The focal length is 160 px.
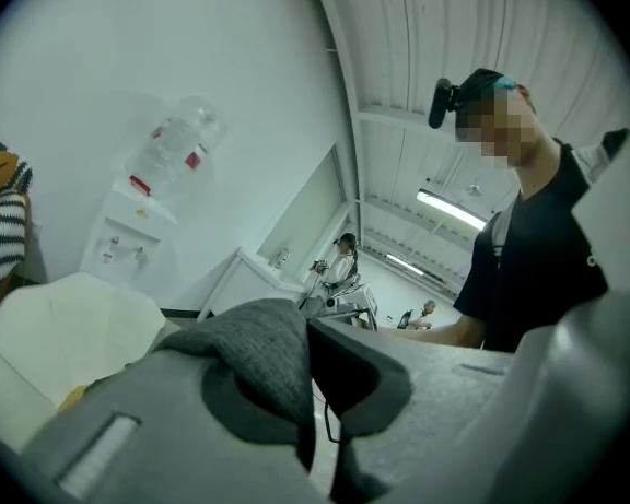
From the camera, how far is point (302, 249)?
9.283 ft

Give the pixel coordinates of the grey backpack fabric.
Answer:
[266,352]

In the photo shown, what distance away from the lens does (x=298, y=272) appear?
3.127 meters

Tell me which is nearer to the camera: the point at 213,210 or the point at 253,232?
the point at 213,210

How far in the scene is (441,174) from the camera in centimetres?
182.1

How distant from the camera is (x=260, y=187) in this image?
1253mm

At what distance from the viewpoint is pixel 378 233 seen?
4.635m

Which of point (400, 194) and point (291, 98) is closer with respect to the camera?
point (291, 98)

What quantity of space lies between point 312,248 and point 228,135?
8.245ft

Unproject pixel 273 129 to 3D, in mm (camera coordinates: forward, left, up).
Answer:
(1053, 305, 942)

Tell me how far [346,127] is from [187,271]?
2.405m

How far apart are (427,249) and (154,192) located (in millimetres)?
4810

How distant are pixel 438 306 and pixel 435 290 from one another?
601mm

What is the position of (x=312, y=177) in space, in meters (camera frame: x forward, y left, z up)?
(2.066, 0.029, 0.990)

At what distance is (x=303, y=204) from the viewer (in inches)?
86.70

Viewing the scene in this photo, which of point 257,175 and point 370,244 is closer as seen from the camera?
point 257,175

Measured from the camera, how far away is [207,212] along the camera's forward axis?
0.962 m

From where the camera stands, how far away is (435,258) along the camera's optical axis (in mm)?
3864
